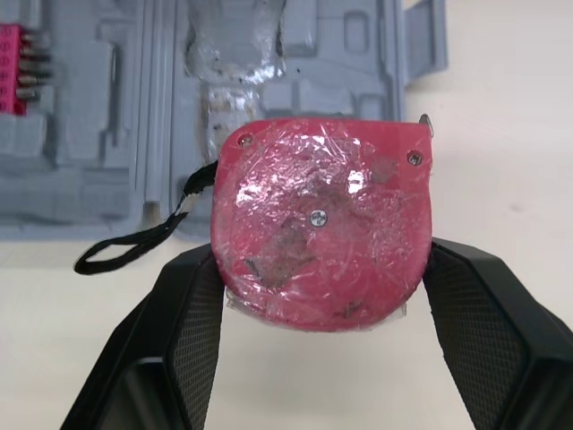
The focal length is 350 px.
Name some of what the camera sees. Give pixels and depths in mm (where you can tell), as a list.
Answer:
- black strap (126, 251)
- red tape measure (322, 232): 90 mm

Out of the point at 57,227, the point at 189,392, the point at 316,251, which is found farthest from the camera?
the point at 57,227

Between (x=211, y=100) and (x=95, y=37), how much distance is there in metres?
0.071

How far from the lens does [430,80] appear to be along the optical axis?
8.20 inches

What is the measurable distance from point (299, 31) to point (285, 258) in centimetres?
15.3

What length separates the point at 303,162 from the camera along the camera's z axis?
9.4 centimetres

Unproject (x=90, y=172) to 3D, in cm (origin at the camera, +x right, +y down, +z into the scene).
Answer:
(-10.0, -2.2, 18.1)

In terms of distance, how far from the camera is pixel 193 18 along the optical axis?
0.192 metres

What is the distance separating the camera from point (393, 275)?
0.292ft

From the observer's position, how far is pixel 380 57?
0.643 ft

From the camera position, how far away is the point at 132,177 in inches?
7.08

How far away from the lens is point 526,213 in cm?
20.8

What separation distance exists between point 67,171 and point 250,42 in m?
0.117

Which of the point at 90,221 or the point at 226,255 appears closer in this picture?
the point at 226,255

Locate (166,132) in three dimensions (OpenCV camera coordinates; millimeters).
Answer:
(-62, -43, 181)

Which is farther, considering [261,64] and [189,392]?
[261,64]

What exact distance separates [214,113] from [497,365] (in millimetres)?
166

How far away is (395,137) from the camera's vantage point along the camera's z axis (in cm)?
9.5
